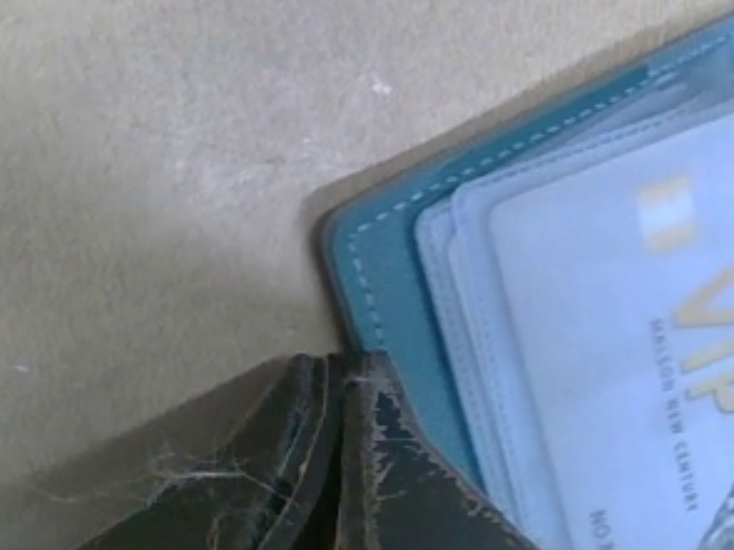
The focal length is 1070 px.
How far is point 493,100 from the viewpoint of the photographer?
0.502 ft

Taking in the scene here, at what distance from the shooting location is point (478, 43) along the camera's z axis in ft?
0.49

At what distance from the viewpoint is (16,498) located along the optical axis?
0.14 metres

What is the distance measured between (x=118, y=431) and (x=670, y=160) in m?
0.09

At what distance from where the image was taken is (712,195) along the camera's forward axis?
0.517 ft

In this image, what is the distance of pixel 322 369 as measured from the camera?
0.13 meters

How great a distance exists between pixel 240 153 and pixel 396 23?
0.03m

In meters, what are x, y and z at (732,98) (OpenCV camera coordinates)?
(0.056, -0.027, 0.162)

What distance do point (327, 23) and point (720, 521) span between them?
108 mm

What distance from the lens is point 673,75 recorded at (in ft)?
0.53

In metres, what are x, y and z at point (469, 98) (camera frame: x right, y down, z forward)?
(0.015, -0.025, 0.151)

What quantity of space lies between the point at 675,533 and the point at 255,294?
0.279 feet

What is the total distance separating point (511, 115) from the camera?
0.510 ft

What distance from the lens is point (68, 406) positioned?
0.14 meters

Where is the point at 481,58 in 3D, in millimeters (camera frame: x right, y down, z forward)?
(16, -31, 150)

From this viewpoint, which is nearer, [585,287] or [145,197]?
[145,197]

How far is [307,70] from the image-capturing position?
13.7cm

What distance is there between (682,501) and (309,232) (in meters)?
0.08
